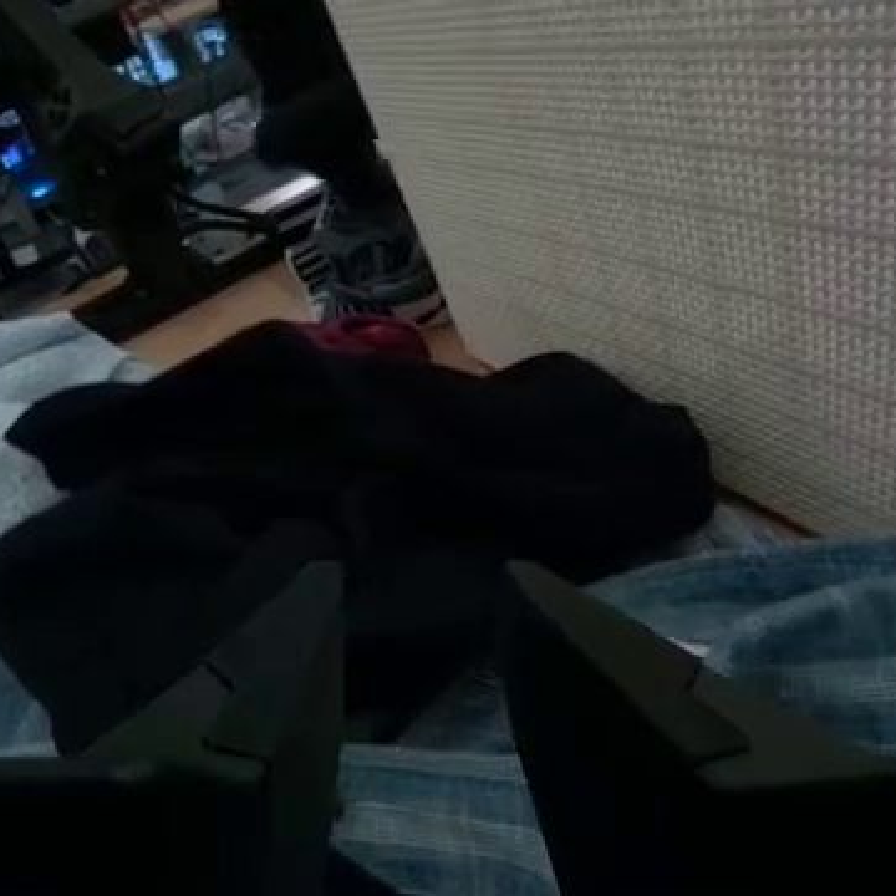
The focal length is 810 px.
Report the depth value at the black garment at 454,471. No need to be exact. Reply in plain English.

Looks like 22 cm.

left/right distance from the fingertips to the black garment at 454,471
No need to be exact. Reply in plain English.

Around 2 cm to the right.

